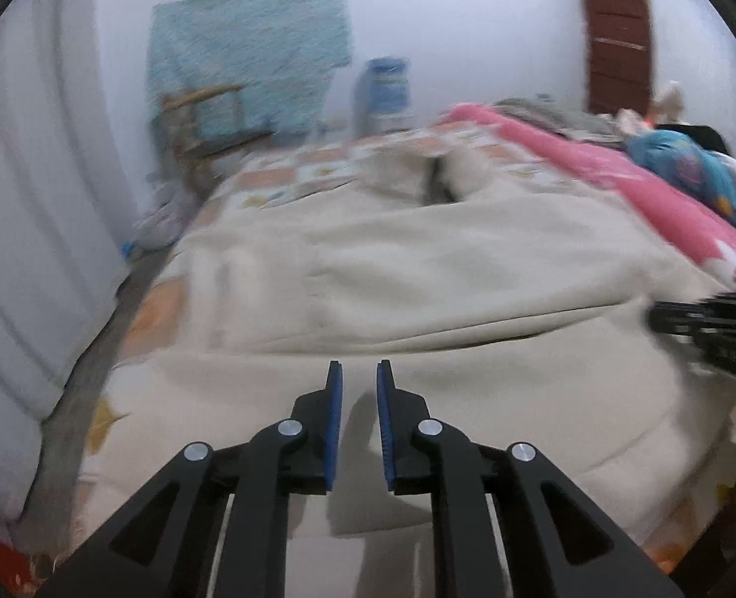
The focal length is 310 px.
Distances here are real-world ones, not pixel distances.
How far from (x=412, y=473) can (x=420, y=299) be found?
12.6 cm

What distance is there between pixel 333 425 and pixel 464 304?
0.12 meters

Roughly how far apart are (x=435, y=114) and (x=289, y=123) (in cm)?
101.8

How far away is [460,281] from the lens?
0.20 m

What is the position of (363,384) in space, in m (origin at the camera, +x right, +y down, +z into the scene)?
(-0.002, 0.041, 0.142)

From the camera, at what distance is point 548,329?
0.16 m

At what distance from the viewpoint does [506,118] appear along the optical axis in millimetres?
614

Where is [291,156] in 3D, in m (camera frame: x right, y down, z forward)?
(-0.147, -0.277, 0.533)

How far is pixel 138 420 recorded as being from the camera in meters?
0.13

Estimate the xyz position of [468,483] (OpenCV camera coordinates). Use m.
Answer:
(0.023, 0.042, 0.058)

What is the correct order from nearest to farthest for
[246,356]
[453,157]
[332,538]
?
[332,538] → [246,356] → [453,157]

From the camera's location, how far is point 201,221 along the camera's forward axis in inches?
13.33

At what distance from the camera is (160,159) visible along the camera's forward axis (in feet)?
4.95

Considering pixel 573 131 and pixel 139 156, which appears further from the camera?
pixel 139 156

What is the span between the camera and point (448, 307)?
17.5cm

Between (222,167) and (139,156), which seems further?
(222,167)

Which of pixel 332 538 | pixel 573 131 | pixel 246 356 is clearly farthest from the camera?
pixel 573 131

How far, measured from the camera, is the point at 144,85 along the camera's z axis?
1186mm

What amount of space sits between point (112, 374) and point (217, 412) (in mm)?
123

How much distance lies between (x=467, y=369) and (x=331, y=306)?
8.6 cm

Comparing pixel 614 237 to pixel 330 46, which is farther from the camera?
pixel 330 46

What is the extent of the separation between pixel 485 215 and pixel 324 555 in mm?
283

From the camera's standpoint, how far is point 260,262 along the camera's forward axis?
8.40 inches
